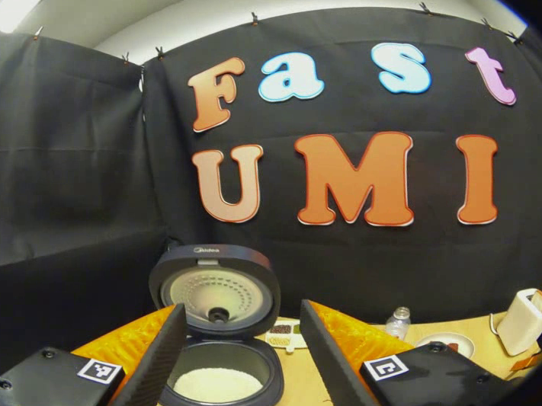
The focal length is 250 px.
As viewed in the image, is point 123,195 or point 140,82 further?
point 140,82

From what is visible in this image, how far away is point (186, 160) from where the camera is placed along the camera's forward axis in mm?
1042

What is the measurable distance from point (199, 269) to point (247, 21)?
117.5cm

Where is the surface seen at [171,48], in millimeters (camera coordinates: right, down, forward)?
(-527, -1011, 1037)

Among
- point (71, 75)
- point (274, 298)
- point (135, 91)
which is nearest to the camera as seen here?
point (274, 298)

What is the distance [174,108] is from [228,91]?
0.339 m

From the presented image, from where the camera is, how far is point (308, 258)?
812 mm

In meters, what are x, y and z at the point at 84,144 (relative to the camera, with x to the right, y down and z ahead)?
(-0.719, -0.266, 0.720)

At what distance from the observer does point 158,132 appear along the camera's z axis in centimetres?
106.4

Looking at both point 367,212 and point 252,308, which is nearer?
point 252,308

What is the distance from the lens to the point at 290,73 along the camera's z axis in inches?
30.12

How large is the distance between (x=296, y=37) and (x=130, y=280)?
130.5cm

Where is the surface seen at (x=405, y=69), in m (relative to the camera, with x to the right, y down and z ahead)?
(0.460, -0.480, 0.589)

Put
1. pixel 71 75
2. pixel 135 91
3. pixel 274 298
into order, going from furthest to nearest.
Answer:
pixel 135 91, pixel 71 75, pixel 274 298

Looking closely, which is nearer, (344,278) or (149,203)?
(344,278)

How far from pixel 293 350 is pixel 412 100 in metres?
0.921

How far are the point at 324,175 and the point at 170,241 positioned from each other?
0.809 m

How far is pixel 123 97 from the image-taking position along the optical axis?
37.23 inches

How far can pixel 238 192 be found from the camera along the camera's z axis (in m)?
0.909

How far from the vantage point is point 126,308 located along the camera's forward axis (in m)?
0.794

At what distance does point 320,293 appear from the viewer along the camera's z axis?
31.67 inches

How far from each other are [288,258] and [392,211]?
1.309ft

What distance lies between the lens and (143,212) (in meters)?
0.983
